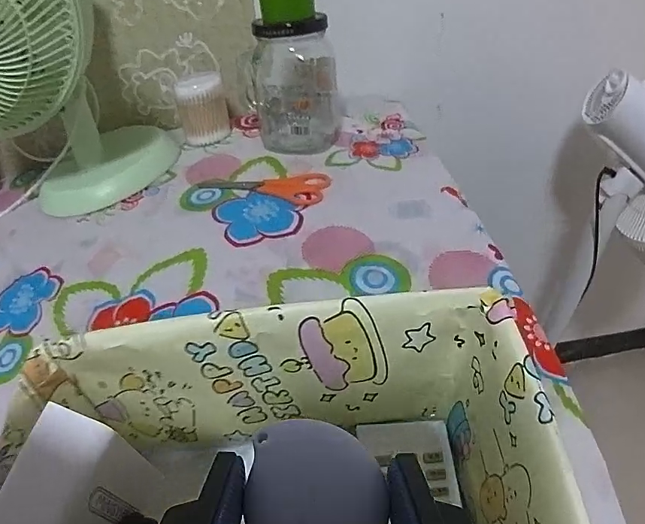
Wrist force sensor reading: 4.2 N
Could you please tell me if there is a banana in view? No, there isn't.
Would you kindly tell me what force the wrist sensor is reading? 4.2 N
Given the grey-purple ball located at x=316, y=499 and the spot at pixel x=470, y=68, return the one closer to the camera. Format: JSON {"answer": "grey-purple ball located at x=316, y=499"}
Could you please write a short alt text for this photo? A gripper works over a cartoon-patterned container on a table with a floral cloth.
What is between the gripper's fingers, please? A rounded grey-purple object
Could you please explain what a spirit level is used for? A spirit level is used to check whether a surface is perfectly horizontal or vertical.
